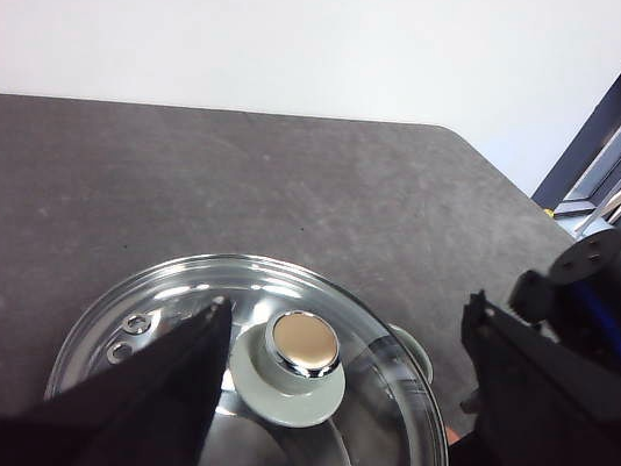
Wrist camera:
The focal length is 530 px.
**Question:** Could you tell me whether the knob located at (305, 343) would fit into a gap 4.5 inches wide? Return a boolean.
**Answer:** true

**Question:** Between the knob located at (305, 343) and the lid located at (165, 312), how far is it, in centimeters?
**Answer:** ~12.7 centimeters

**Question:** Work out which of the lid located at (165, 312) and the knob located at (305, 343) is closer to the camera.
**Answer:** the knob

